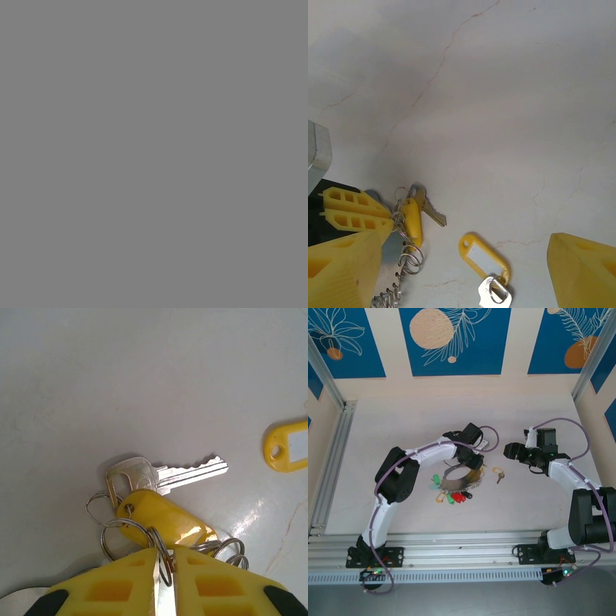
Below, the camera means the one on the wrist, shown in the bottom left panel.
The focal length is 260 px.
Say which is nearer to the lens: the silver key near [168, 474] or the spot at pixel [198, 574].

the spot at pixel [198, 574]

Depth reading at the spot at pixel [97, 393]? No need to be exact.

4 inches

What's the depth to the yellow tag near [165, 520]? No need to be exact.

4 inches

